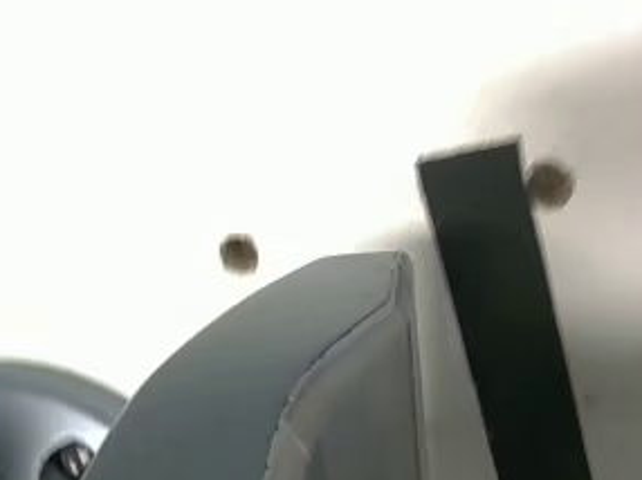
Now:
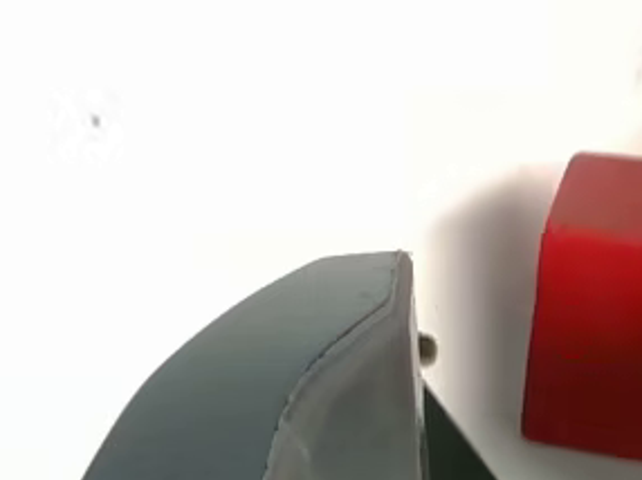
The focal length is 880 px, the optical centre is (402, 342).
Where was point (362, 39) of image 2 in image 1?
out of view
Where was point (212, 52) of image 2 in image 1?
out of view
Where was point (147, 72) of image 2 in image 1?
out of view
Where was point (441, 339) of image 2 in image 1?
[583, 179]
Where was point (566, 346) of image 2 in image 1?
out of view
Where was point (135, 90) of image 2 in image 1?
out of view
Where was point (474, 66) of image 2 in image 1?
out of view
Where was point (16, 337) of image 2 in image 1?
out of view
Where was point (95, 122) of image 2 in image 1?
out of view
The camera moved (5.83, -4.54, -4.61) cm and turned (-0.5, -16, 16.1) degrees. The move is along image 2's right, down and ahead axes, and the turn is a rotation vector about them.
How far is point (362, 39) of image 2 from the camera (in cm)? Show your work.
Same point in image 1: out of view, so can't triangulate
Estimated depth ~ 16.7 cm
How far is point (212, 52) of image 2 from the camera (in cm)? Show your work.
Same point in image 1: out of view, so can't triangulate
Estimated depth ~ 17.7 cm
